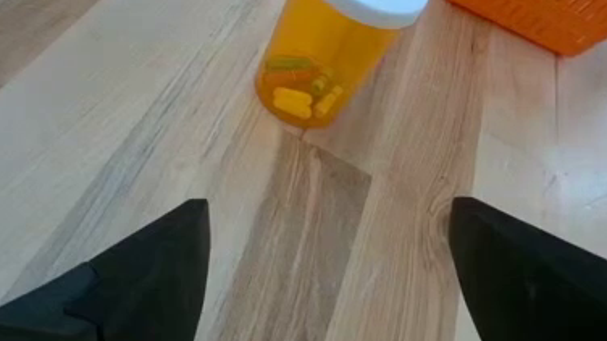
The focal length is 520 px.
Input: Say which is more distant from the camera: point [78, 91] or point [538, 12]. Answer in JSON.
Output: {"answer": "point [538, 12]"}
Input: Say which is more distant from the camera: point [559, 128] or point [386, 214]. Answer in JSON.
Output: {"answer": "point [559, 128]"}
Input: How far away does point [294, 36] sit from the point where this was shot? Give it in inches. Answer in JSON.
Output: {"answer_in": 7.2}
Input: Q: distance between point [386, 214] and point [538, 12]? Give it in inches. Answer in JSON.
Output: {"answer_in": 6.6}
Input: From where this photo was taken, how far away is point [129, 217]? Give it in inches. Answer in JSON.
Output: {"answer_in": 6.5}
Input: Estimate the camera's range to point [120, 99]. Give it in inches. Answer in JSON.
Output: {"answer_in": 7.3}
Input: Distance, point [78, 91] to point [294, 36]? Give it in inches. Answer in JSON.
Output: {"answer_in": 3.1}
